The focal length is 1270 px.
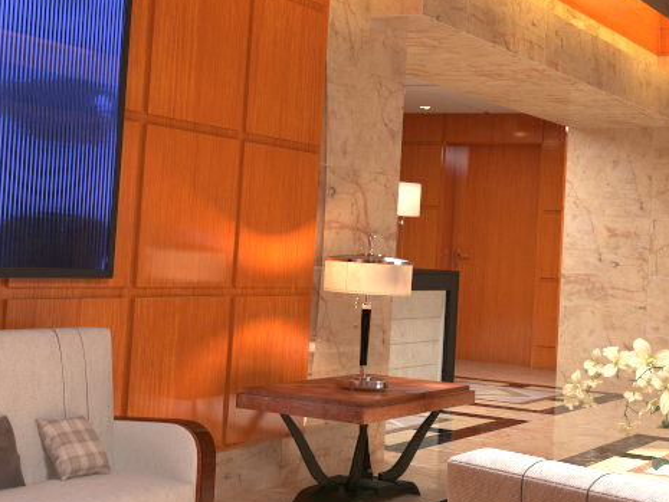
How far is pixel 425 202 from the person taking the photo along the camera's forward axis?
15.8m

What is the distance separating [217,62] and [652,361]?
3.26m

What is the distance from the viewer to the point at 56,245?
211 inches

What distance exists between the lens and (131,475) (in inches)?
199

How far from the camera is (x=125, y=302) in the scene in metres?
5.84

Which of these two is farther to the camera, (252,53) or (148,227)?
(252,53)

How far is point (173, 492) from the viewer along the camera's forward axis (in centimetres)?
501

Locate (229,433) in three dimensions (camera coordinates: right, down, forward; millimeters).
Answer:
(-534, 928, 6605)

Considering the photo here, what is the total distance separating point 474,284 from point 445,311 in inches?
134

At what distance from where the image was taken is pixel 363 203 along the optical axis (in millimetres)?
7782

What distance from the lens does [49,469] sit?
4968mm

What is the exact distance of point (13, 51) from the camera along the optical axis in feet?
16.6

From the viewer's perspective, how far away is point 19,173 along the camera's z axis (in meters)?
5.14

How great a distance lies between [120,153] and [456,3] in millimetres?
3094

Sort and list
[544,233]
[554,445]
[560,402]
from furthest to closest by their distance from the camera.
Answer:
[544,233], [560,402], [554,445]

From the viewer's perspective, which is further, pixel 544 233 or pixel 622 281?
pixel 544 233

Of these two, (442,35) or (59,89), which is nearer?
(59,89)

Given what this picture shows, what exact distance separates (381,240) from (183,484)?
321 cm

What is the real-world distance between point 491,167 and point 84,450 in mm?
11358

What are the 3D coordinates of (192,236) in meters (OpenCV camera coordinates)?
(-0.69, -0.07, 6.23)

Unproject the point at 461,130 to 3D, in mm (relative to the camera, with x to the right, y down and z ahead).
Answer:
(1558, -1488, 15586)

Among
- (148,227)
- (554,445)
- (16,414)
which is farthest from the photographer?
(554,445)

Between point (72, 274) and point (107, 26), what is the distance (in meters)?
1.08
